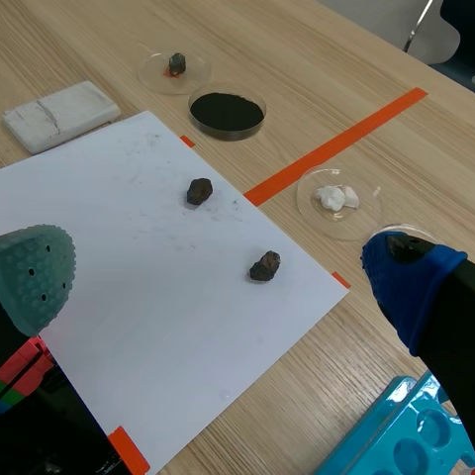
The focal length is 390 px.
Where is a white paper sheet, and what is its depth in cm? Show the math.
Location: (133, 268)
Endpoints: (45, 341), (222, 176)
Size in the image = sqrt((222 - 45)^2 + (341 - 176)^2) = 242 px
True size: about 21.1 cm
Distance = focal length * true size / size in the image = 390 * 21.1 / 242 = 34.0 cm
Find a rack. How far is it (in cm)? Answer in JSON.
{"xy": [399, 435], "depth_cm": 20.2}
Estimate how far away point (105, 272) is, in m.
0.314
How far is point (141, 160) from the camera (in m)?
0.387
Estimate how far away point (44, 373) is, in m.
0.271
